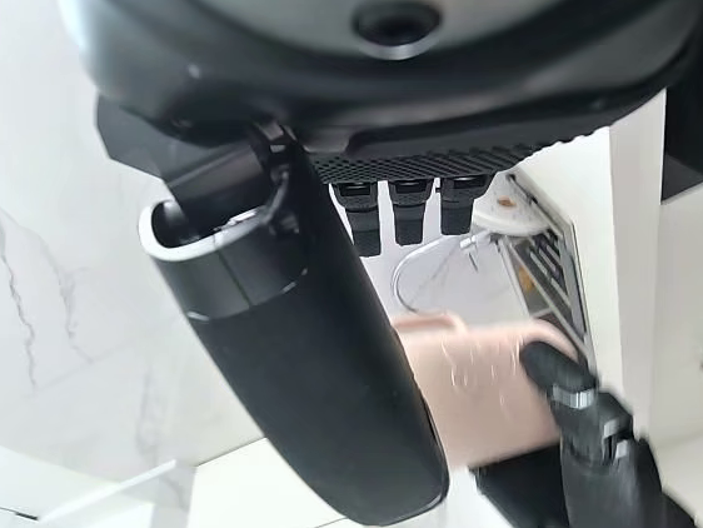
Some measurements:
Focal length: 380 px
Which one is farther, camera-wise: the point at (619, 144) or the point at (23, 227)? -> The point at (23, 227).
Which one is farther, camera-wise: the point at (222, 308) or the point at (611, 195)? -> The point at (611, 195).
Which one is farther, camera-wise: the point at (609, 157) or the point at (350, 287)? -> The point at (609, 157).
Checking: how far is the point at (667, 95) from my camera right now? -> 0.291 m.
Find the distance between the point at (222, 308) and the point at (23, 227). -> 0.719 m.
